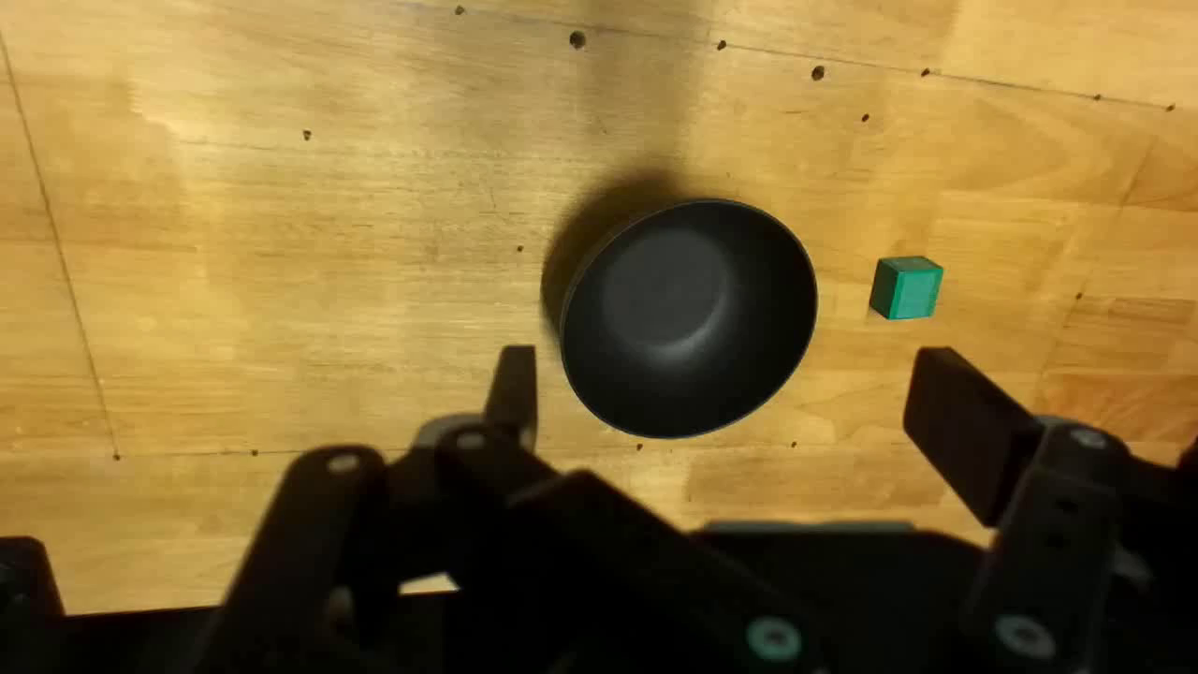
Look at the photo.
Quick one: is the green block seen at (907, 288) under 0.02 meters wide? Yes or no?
No.
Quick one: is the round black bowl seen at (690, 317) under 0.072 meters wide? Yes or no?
No.
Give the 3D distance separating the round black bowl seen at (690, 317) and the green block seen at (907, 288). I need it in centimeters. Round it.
16 centimeters.
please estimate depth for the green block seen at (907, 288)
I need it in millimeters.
487 millimeters.
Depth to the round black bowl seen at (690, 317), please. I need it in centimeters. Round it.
48 centimeters.
